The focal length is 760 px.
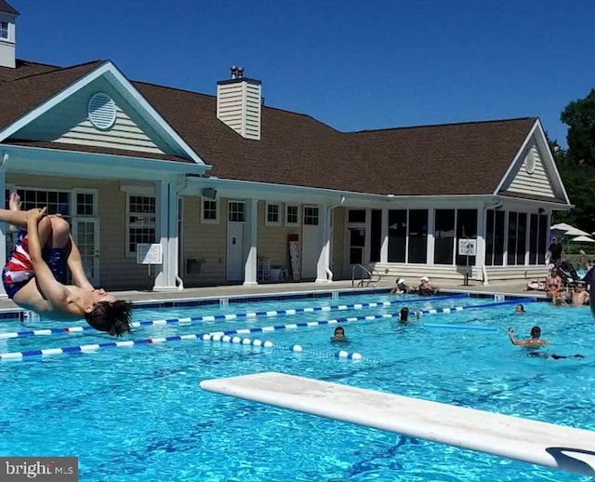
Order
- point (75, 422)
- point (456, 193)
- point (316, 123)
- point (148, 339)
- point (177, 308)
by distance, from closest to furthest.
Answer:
1. point (75, 422)
2. point (148, 339)
3. point (177, 308)
4. point (456, 193)
5. point (316, 123)

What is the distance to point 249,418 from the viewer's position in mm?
8594

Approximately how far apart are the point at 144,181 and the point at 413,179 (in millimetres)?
10845

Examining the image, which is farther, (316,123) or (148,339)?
(316,123)

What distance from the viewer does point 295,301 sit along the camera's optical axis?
19750mm

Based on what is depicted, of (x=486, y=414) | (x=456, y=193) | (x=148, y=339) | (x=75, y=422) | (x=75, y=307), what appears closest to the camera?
(x=75, y=307)

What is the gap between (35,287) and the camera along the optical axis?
14.5ft

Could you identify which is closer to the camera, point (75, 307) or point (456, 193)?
point (75, 307)

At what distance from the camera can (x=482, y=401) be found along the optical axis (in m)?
9.71

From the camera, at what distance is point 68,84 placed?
16469 mm

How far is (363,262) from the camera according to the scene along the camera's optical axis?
27359mm

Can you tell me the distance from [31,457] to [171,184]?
12.7 m

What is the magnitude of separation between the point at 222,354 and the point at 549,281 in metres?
11.9

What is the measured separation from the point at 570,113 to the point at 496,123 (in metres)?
41.4

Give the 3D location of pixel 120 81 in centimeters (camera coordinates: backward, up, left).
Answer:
(-1717, 362, 403)

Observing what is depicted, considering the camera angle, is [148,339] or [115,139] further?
[115,139]

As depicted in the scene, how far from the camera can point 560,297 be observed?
20.2 meters

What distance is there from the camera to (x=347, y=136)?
104 feet

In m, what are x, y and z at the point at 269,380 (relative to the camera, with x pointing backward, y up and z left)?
(-8.10, -1.49, 0.30)

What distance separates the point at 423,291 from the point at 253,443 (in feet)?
49.1

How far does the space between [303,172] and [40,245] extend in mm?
20235

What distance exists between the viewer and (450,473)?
7.11 m

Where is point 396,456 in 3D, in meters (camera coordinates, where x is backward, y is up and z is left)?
(-7.46, -2.13, -0.98)
